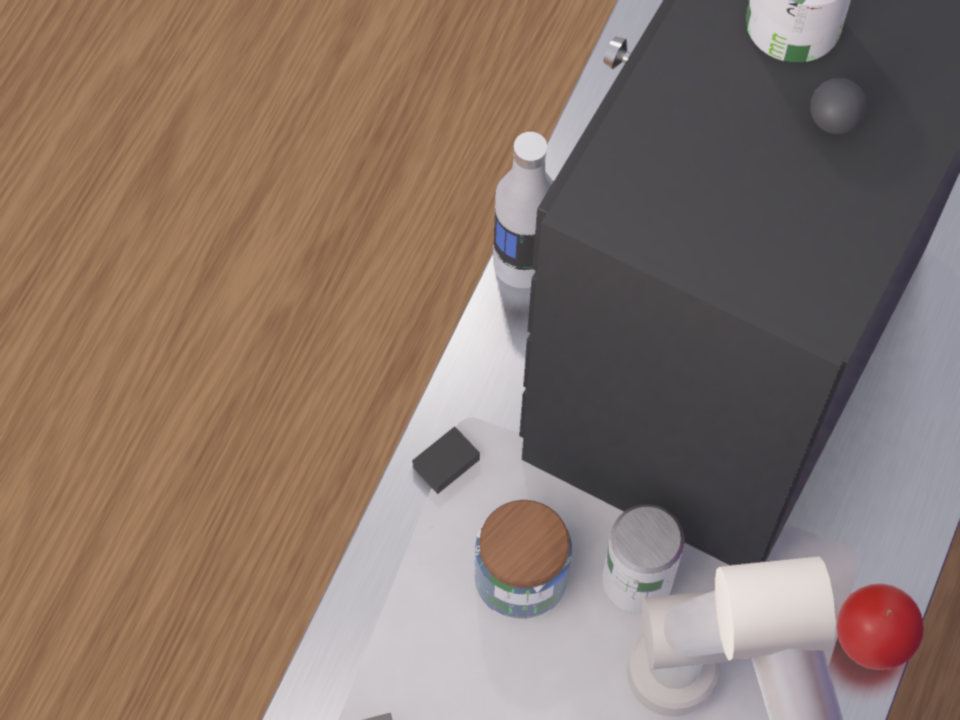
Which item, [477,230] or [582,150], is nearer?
[582,150]

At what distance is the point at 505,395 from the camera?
2084 mm

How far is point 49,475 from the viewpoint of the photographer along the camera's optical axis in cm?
289.6

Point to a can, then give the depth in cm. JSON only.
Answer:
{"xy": [642, 556], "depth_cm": 188.7}

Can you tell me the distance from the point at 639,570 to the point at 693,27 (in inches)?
19.42

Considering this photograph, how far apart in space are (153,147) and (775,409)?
163.6 cm

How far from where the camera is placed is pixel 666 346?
1.684 metres

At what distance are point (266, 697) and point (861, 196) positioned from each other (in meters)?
1.400

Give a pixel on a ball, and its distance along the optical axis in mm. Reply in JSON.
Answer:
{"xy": [838, 106], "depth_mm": 1613}

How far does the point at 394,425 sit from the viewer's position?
293.3 cm

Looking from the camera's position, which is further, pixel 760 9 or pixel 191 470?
pixel 191 470

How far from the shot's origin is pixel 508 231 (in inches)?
80.06

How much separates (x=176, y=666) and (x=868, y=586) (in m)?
1.145

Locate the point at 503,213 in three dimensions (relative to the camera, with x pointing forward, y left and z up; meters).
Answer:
(2.011, -0.022, 0.139)

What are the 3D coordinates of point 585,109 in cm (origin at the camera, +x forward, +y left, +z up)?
(222.0, -11.0, 26.2)

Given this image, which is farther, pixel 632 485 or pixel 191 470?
pixel 191 470

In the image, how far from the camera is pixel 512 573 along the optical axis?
6.235 ft

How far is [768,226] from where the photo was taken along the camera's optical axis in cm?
161.4

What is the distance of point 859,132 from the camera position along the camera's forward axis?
164.9 centimetres
